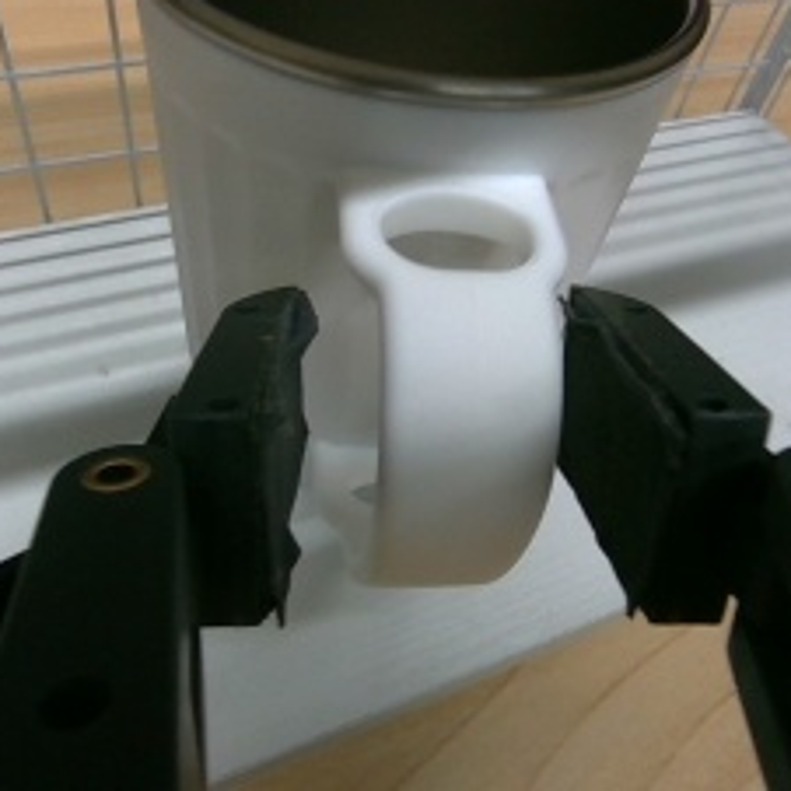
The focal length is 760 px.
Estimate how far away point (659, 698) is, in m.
0.163
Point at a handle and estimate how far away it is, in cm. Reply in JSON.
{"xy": [477, 414], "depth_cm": 8.6}
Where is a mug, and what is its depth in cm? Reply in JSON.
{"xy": [414, 96], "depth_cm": 8.8}
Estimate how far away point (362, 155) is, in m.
0.095
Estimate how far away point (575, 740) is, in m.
0.156
